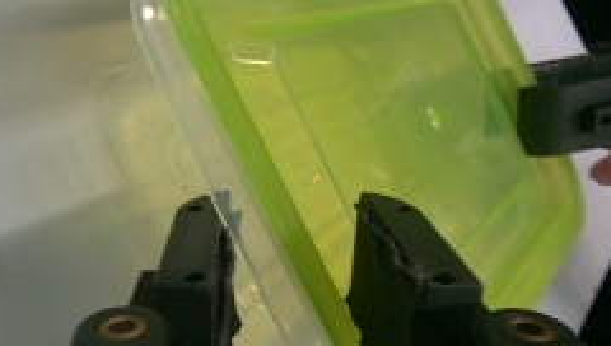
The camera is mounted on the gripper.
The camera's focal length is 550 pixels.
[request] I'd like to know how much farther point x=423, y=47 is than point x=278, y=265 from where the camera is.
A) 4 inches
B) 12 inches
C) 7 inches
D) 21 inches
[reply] A)
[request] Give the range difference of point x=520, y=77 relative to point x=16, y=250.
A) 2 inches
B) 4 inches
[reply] B)
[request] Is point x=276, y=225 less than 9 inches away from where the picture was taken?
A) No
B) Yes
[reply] B)
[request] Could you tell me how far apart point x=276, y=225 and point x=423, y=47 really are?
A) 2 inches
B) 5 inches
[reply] B)
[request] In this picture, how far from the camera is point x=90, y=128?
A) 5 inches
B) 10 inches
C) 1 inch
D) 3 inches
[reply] A)
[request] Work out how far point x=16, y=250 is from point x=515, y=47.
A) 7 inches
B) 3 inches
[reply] A)
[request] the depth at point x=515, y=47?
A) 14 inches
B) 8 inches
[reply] B)
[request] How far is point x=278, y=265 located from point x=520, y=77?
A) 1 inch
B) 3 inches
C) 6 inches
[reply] C)
